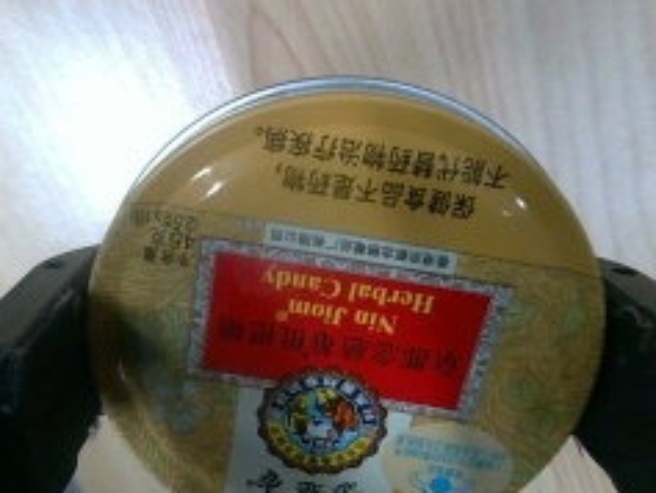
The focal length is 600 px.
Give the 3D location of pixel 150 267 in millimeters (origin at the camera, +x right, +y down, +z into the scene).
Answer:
(-23, 3, 76)

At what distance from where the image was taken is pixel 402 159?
0.237 ft

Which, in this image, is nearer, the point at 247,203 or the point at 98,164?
the point at 247,203

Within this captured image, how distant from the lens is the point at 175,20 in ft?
0.551

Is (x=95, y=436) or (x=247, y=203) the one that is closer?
(x=247, y=203)

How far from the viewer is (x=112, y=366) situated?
3.17 inches

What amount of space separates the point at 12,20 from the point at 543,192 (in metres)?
0.158

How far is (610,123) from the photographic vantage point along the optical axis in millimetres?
189

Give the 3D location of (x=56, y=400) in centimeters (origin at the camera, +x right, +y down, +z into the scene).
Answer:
(-3.4, 1.9, 7.2)

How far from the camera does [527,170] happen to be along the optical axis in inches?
2.90

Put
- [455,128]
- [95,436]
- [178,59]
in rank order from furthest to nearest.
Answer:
[95,436], [178,59], [455,128]

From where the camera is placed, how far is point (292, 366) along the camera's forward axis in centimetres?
8.0

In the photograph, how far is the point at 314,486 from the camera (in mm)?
85

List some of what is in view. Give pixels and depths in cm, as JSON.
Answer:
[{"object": "round gold candy tin", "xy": [347, 314], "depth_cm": 7.8}]

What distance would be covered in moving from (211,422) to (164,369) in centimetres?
1.0

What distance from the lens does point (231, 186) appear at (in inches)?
2.86

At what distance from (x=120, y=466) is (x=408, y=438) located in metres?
0.171

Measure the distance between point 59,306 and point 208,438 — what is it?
28 millimetres
